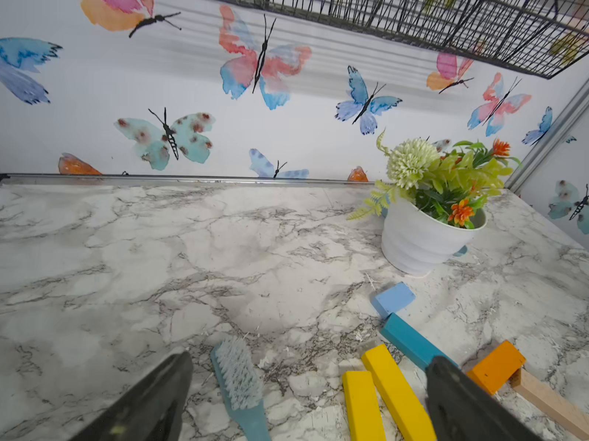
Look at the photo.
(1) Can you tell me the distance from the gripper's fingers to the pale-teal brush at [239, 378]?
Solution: 18.6 centimeters
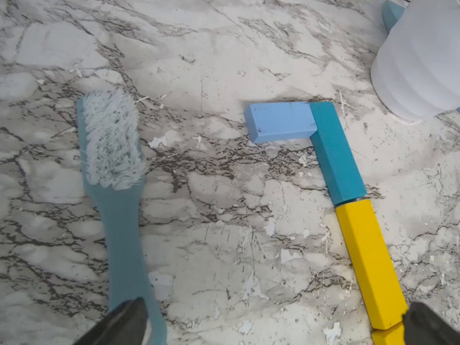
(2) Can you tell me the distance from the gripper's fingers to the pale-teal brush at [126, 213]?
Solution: 11.8 centimeters
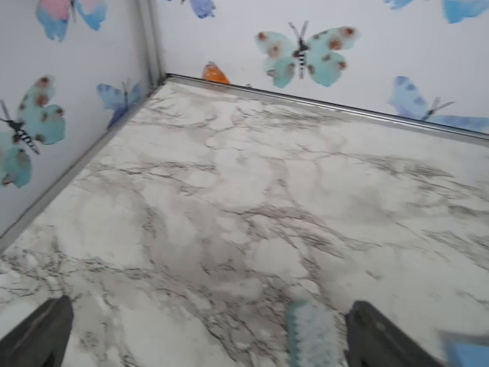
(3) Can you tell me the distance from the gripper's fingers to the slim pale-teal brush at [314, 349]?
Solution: 18.0 centimeters
